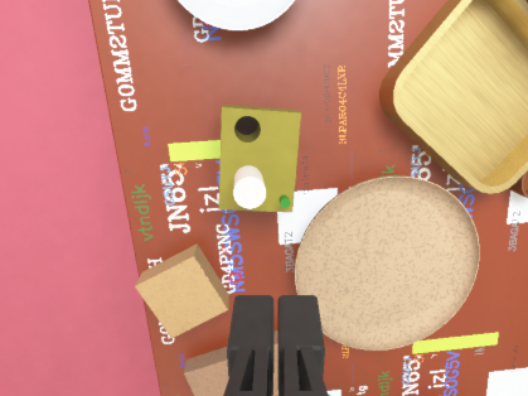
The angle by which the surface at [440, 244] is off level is 0°.
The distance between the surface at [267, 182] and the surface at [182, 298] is 174 millimetres.
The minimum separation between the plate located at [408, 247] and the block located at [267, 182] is 36 millimetres.
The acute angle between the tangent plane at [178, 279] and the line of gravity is 90°.
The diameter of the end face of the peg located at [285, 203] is 10 millimetres.
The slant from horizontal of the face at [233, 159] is 0°.
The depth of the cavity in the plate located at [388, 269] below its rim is 23 millimetres.
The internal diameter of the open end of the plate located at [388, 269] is 227 millimetres.
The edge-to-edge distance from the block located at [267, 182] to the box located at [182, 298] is 69 millimetres.
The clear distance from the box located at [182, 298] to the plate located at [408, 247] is 84 millimetres.
